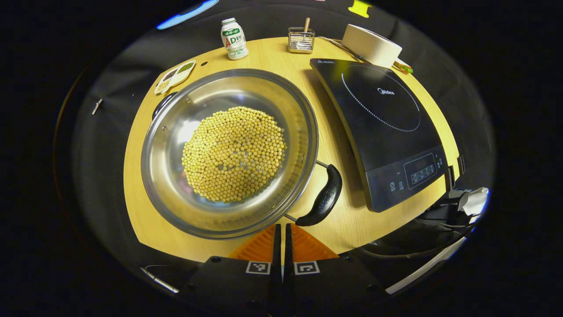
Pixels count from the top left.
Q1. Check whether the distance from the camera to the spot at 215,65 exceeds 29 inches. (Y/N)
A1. N

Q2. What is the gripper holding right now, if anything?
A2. Nothing

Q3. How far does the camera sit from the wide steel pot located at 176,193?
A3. 7.0 inches

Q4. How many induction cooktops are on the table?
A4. One

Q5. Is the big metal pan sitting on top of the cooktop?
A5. No, the pan is on the table beside the cooktop.

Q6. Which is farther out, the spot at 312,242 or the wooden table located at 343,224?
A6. The wooden table located at 343,224

